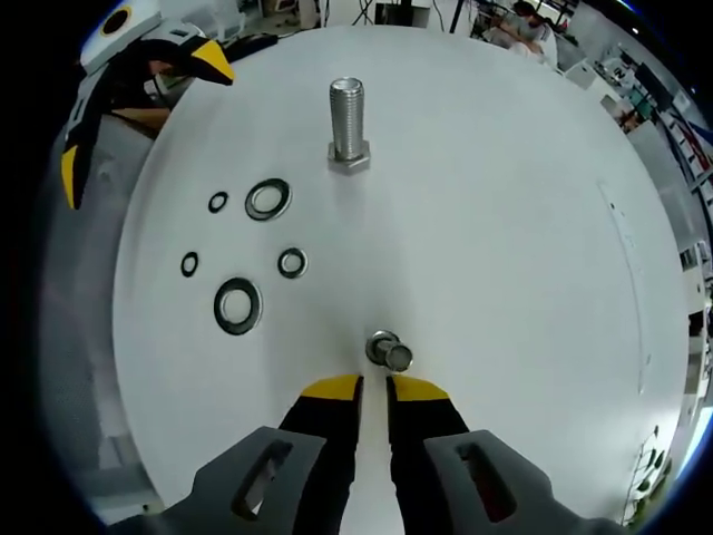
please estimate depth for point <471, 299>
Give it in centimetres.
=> 13.7 cm
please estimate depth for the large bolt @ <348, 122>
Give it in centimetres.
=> 11.7 cm
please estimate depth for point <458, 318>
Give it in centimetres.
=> 13.3 cm
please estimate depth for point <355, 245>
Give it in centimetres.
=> 14.4 cm
